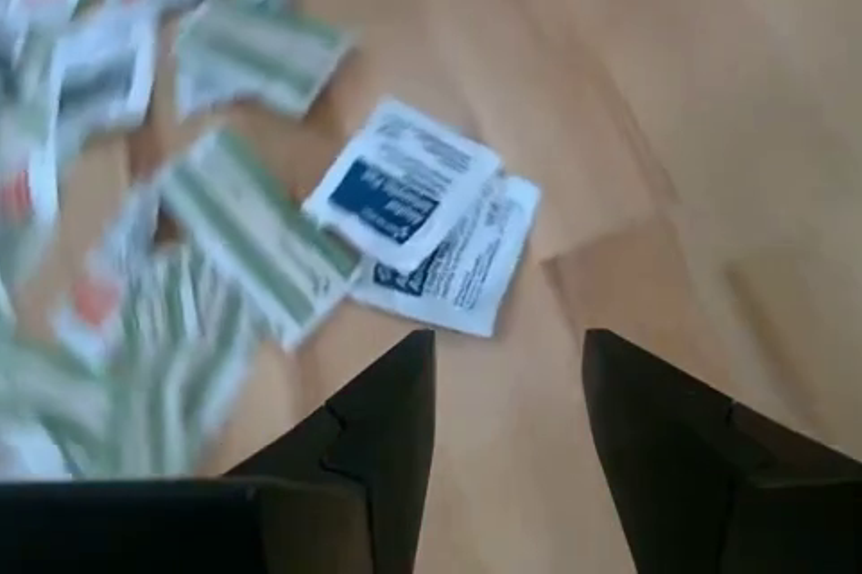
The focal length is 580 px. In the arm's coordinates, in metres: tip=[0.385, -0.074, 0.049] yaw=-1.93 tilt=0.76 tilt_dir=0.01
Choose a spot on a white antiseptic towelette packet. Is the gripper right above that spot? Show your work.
White antiseptic towelette packet: at (448, 295)
Where the gripper would land: (567, 383)
Gap right in the image ≈ -0.032 m
Gap up in the image ≈ 0.026 m
Image right, in the arm's axes = (cos(yaw), sin(yaw)) = (cos(-1.93), sin(-1.93)) = (-0.352, -0.936)
Image up, in the arm's axes = (-sin(yaw), cos(yaw)) = (0.936, -0.352)
Move = gap right × image right + gap up × image up = -0.032 × (-0.352, -0.936) + 0.026 × (0.936, -0.352) = (0.036, 0.021) m
New position = tip + move = (0.385, -0.074) + (0.036, 0.021) = (0.421, -0.053) m
Length of the move = √(0.036² + 0.021²) = 0.042 m
Lined up (within 0.02 m)? 0.042 ≥ 0.02, so no
